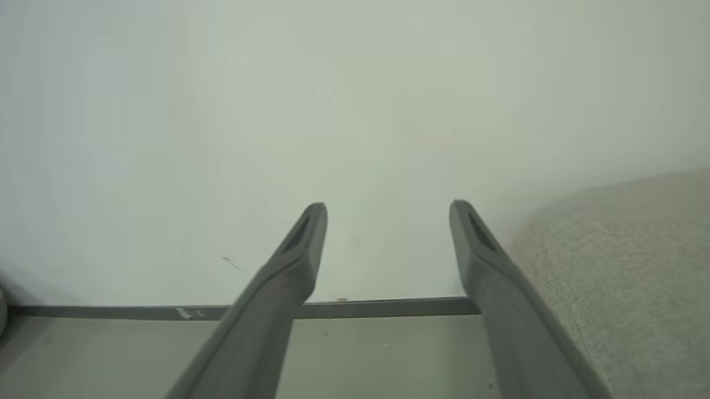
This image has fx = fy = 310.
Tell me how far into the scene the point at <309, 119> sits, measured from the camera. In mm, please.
The depth is 385 mm.
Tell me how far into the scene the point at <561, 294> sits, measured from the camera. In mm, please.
The depth is 196 mm.
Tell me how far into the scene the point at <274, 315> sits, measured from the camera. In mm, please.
The depth is 72 mm.
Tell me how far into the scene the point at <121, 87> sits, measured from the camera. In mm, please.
The depth is 412 mm.
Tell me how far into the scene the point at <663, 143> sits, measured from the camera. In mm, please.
The depth is 313 mm.
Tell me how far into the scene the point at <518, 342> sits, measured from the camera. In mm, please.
The depth is 64 mm.
